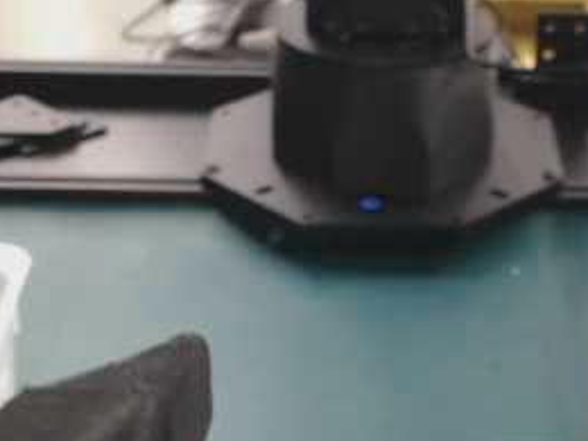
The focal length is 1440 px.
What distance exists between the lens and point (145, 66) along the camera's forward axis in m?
0.991

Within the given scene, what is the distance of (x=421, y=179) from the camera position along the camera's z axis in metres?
0.799

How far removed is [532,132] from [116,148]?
0.851ft

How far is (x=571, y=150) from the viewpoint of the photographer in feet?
2.919

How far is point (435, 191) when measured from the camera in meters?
0.807

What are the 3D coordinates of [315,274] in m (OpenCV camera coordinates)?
(0.011, 0.029, 0.769)

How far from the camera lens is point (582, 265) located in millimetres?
777

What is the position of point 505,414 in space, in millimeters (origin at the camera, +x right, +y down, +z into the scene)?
(97, 89, 653)

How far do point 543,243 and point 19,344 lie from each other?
11.50 inches

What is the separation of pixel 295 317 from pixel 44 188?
202 millimetres

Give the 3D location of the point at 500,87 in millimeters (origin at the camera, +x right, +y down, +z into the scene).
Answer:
(139, -90, 972)

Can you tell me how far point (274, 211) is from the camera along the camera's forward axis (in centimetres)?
79.4

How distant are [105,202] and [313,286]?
15.5 cm

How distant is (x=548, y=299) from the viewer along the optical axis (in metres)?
0.744

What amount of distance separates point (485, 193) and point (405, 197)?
1.82 inches

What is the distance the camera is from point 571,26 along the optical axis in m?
0.974

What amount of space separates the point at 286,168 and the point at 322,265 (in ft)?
0.265

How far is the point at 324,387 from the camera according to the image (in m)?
0.674
